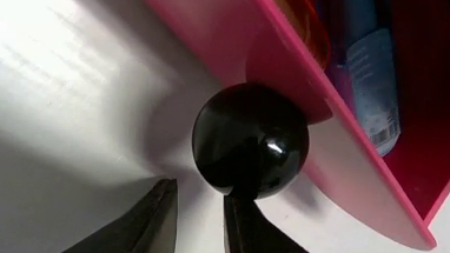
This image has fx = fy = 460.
1. To grasp the knob at 251,142, what opening width is needed in mm?
I'd say 31 mm.
